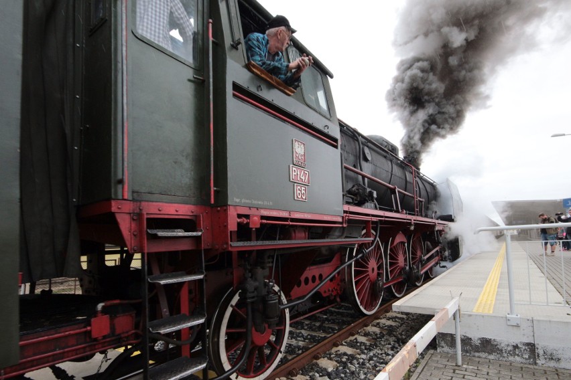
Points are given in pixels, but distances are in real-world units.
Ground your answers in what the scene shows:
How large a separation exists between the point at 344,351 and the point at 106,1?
13.4 ft

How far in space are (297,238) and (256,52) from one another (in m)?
1.84

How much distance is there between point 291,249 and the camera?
3.35 m

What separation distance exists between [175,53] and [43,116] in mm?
939

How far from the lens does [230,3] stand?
9.11ft

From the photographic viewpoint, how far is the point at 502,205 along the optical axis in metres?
55.2

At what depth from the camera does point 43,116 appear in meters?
2.02

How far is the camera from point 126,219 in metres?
1.97

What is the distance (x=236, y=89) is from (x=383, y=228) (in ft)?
14.9

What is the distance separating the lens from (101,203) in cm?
202

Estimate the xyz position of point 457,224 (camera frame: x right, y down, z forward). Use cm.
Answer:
(615, 123, 1190)

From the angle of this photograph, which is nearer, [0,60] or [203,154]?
[0,60]

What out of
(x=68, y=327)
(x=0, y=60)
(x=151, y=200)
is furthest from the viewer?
(x=151, y=200)

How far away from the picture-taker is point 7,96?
4.93ft

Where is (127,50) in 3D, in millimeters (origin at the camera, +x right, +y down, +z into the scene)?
(-979, -863, 2057)

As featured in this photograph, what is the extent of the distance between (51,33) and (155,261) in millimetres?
1595

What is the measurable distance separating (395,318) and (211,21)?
505cm

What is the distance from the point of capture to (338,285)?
16.1 feet

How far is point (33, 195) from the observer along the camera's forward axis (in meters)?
1.96

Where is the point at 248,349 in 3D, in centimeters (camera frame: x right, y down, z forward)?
(-29, 128, 266)

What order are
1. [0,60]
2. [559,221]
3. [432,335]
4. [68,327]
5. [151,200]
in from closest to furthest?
1. [0,60]
2. [68,327]
3. [151,200]
4. [432,335]
5. [559,221]

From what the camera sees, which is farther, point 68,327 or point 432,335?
point 432,335

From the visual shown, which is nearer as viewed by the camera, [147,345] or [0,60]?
[0,60]
